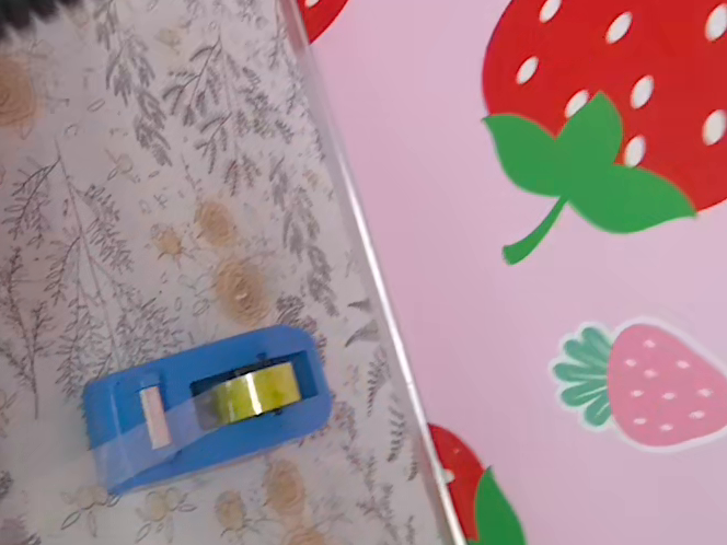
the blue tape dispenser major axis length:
4.8 inches
